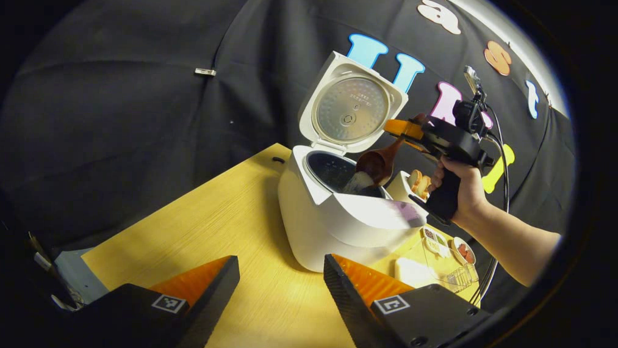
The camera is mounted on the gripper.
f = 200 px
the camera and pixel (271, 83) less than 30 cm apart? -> No.
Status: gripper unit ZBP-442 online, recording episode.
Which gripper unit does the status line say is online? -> ZBP-442
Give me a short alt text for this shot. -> Hand-held gripper reaching over an open white rice cooker
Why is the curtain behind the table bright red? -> It isn't red, the curtain behind the table is black.
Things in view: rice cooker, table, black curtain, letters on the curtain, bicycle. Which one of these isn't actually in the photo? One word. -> Bicycle
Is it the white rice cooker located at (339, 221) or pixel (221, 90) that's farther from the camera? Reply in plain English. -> That would be pixel (221, 90).
